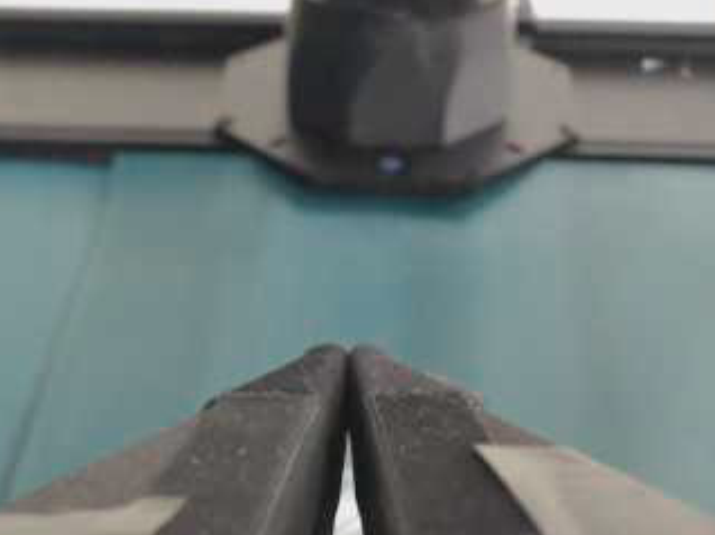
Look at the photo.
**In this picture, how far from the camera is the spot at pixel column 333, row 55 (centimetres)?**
75.4

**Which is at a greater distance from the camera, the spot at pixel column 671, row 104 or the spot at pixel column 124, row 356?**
spot at pixel column 671, row 104

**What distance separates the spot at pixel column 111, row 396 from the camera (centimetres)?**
59.1

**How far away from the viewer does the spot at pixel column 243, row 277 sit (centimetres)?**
67.7

